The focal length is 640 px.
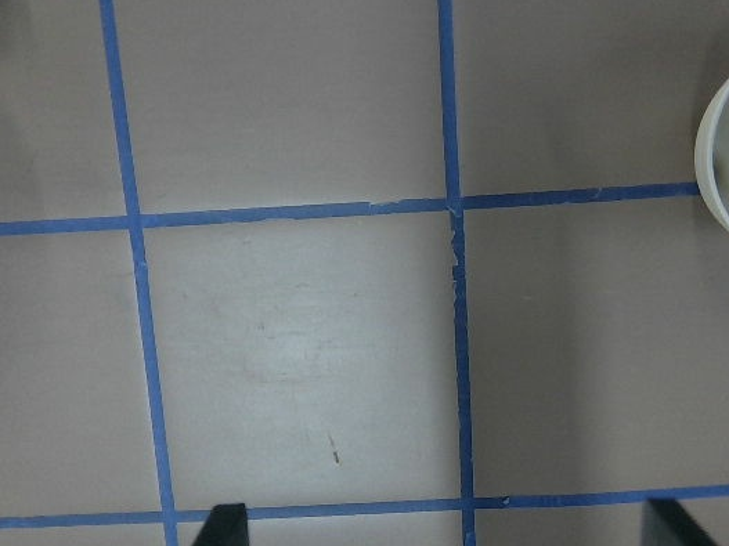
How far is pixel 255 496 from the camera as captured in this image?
20.39 inches

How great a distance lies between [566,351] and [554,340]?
0.013m

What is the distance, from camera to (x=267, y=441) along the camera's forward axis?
0.510 m

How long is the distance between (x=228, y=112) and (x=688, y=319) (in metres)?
0.375

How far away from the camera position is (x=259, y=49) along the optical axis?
46.5cm

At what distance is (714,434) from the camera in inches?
19.16

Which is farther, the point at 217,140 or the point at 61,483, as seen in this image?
the point at 61,483

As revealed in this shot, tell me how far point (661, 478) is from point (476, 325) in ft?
0.635

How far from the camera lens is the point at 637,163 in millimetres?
460

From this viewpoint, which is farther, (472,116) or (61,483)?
(61,483)

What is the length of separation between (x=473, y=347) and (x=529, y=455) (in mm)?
99

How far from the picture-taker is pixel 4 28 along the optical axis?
0.474 m

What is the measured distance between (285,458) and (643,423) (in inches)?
11.12

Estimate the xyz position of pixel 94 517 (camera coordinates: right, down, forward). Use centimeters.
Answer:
(-22.0, 20.0, 52.9)

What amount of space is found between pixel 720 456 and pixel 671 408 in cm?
5.7

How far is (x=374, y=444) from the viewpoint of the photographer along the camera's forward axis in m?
0.505

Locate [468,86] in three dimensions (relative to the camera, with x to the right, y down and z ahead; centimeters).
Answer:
(7.4, -13.4, 45.9)

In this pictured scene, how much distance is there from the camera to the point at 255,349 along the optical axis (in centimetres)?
49.9

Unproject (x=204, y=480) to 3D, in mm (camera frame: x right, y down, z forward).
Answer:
(-129, 167, 518)

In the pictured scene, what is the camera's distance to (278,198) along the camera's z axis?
480 millimetres

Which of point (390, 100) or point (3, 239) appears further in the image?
point (3, 239)
